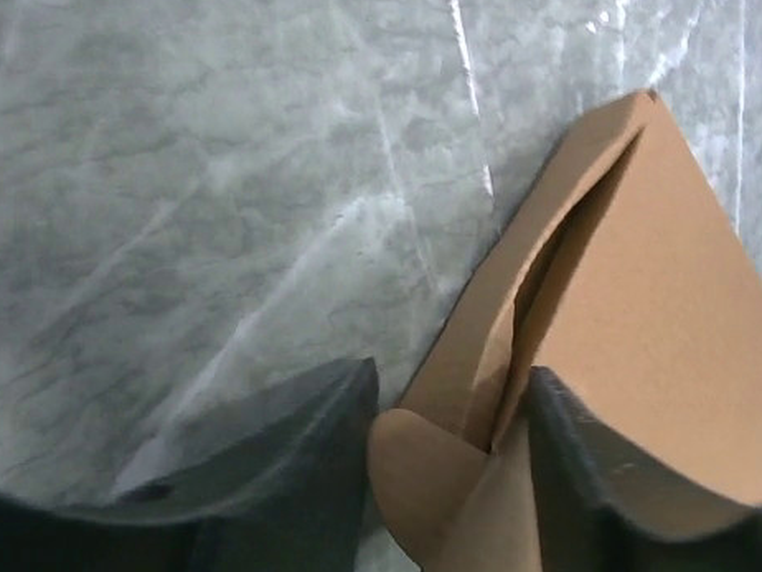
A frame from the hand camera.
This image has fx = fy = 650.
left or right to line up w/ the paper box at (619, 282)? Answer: Right, I think.
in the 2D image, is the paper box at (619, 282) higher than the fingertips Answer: Yes.
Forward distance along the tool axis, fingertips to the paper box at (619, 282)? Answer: 4.1 centimeters along the approach axis.
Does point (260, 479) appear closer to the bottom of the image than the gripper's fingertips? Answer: Yes.
